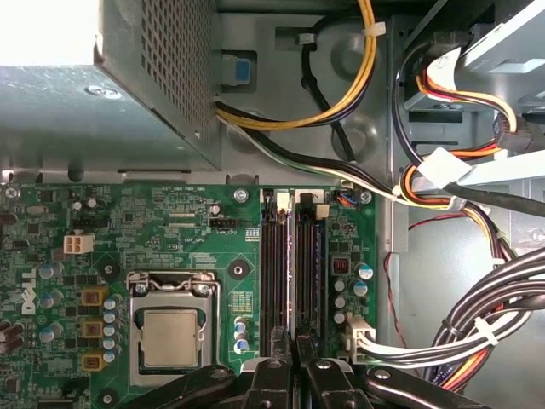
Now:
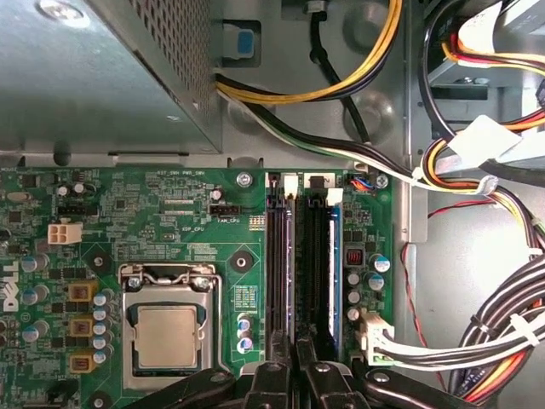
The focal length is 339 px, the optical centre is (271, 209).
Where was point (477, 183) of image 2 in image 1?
[449, 200]
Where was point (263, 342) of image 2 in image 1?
[258, 344]
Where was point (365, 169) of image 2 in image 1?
[351, 185]
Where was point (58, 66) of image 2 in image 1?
[90, 117]
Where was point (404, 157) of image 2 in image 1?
[387, 174]
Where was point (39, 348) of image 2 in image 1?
[54, 348]
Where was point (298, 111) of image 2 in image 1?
[290, 133]
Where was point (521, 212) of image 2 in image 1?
[487, 226]
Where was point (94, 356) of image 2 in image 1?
[104, 356]
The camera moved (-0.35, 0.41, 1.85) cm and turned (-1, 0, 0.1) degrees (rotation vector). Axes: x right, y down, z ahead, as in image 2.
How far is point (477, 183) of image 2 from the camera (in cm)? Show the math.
In image 1: (449, 200)
Lens distortion: small
Without the rotation = (449, 200) rotated by (1, 0, -0.1) degrees = (449, 194)
Shift in x = 449 - 477 = -28 px
Pixels from centre = 449 - 271 = 178 px
Depth = (focal length · move right - pixels from centre · move ahead) / shift = (339 · (-0.35) - 178 · 1.85) / (-28) = (-118.65 - 329.3) / (-28) = -447.95 / (-28) = 16.0 cm
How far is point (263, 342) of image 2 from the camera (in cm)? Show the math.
In image 1: (258, 344)
Lens distortion: small
Without the rotation = (258, 344) rotated by (1, 0, -0.1) degrees = (258, 337)
Shift in x = 258 - 263 = -5 px, too small to triangulate
Estimated depth ≈ 17.8 cm
